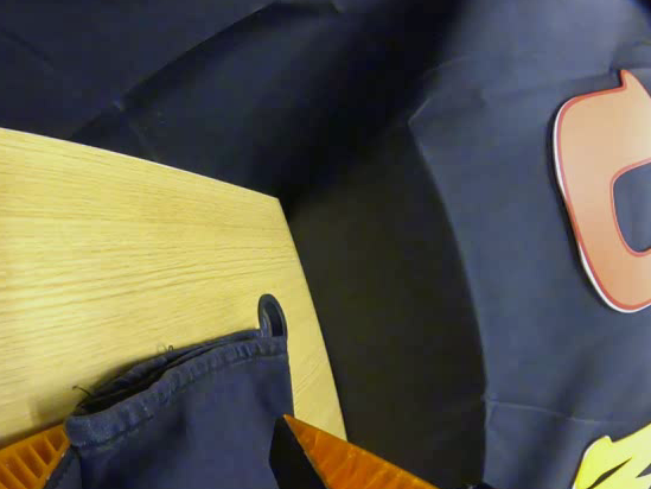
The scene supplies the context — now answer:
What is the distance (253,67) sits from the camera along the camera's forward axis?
0.39 m

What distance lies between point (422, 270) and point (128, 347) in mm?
313

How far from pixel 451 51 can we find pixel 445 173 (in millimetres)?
161

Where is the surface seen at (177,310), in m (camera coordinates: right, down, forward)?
(-0.084, 0.043, 0.202)

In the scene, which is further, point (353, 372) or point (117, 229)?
point (353, 372)

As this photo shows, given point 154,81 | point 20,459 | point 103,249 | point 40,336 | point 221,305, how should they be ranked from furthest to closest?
1. point 154,81
2. point 221,305
3. point 103,249
4. point 40,336
5. point 20,459

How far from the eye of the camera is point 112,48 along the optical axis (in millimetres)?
300

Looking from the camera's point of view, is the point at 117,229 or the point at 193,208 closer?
the point at 117,229

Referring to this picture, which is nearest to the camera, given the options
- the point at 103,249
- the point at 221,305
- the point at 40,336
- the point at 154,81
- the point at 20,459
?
the point at 20,459

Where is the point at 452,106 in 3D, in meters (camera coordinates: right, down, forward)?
(0.147, -0.164, 0.370)

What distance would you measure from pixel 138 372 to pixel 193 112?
373 millimetres

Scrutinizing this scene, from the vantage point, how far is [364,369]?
423mm

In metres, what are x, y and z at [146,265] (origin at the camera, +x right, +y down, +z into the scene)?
(-0.096, 0.012, 0.187)

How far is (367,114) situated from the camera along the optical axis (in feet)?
1.33

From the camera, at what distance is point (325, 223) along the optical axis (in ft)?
1.45

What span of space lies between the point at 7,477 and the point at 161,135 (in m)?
0.45

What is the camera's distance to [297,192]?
1.495ft

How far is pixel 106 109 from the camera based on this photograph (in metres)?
0.35

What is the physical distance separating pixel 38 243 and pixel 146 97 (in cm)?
32.1

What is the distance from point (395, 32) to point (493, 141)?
17.7 cm

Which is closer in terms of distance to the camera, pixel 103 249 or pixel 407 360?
pixel 103 249

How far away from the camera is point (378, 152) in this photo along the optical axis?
1.327 ft

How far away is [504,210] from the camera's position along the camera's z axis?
36.5cm
